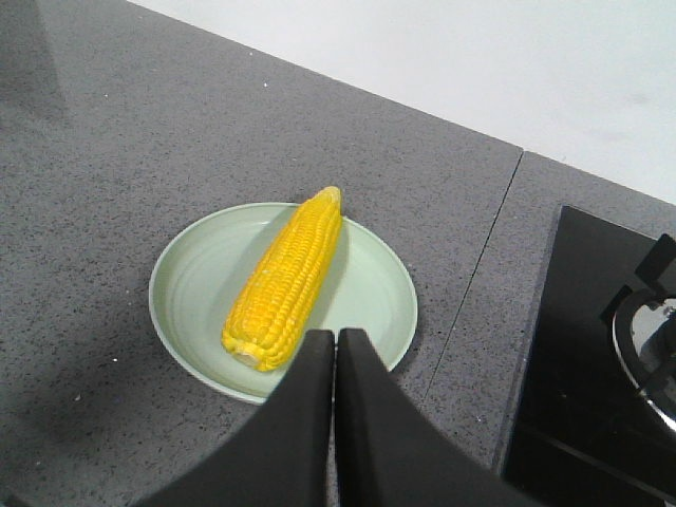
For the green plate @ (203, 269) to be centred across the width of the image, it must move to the right.
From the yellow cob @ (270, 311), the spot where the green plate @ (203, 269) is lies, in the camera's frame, 6.1 cm left, 2.3 cm up and 6.5 cm forward.
